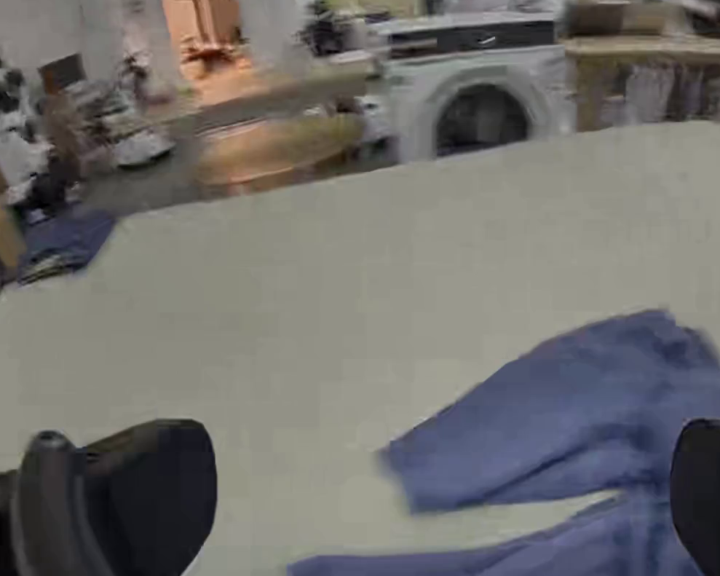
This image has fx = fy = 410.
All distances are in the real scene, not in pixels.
Q: Calculate the distance from point [370, 561] to point [475, 376]. No need to be exact.
A: 219 mm
Q: Calculate the distance from point [174, 293] to point [247, 84]. No need to be exact.
A: 1020 mm
Q: Calculate the distance from point [139, 337] to point [529, 54]. No need to be exact.
A: 1256 mm
Q: What depth does the camera see point [475, 376] at? No need to be exact.
A: 428 mm
Q: Determine whether point [139, 337] is positioned at a distance of less than 300 mm from the camera.
A: no
Q: Would you say point [394, 395] lies more than 200 mm from where the camera is?
A: yes
Q: Looking at this photo, what's the depth of point [529, 54]? No need to be exact.
A: 1057 mm
